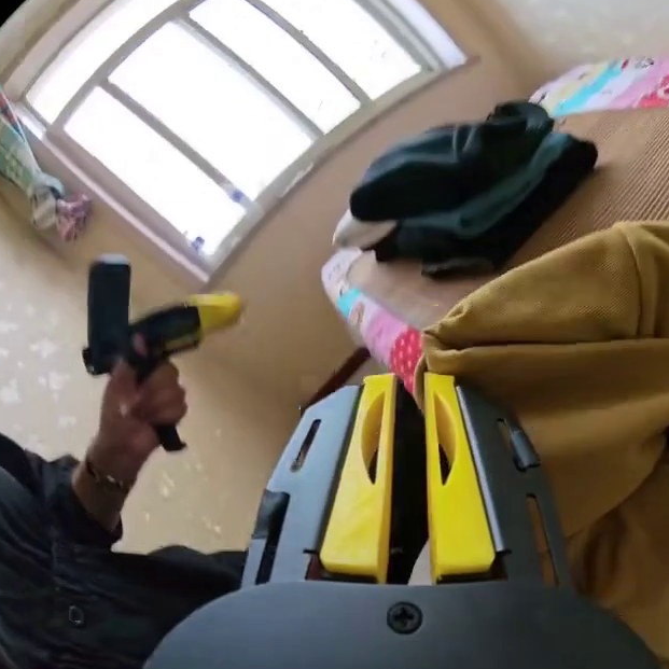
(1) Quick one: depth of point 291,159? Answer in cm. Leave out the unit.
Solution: 151.8
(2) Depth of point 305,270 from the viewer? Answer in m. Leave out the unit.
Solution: 1.604
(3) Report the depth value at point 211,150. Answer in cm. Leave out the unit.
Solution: 143.9
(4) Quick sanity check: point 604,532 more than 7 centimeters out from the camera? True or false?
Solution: True
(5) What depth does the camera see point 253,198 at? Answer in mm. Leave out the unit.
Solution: 1562
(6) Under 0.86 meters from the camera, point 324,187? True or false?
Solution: False
